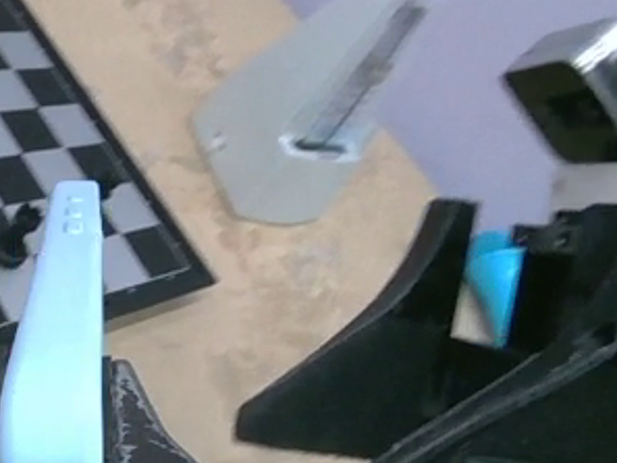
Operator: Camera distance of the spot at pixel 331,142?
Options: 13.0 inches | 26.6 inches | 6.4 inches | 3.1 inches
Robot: 26.6 inches
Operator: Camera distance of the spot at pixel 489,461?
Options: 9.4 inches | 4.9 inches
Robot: 9.4 inches
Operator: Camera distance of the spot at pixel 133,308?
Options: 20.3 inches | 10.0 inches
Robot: 20.3 inches
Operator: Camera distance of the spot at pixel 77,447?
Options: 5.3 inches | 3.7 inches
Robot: 3.7 inches
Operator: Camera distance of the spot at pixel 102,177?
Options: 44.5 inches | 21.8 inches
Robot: 21.8 inches
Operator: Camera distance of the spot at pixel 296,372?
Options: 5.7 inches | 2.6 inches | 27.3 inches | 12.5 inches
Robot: 12.5 inches
